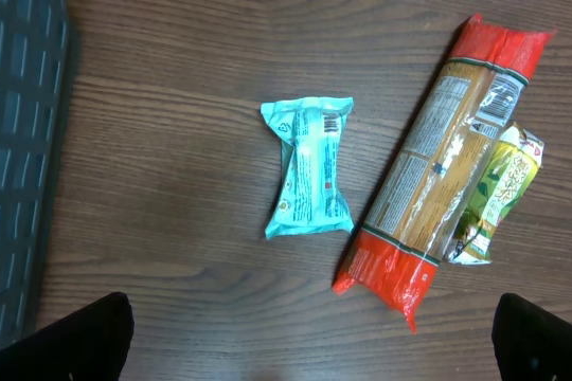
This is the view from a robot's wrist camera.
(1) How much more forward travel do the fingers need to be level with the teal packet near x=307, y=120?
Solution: 0.228 meters
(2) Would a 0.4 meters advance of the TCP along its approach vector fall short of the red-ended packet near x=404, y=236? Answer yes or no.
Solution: no
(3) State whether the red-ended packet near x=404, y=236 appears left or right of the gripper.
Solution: right
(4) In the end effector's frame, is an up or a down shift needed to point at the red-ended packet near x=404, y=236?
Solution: down
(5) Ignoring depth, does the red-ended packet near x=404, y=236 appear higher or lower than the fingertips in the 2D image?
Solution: higher
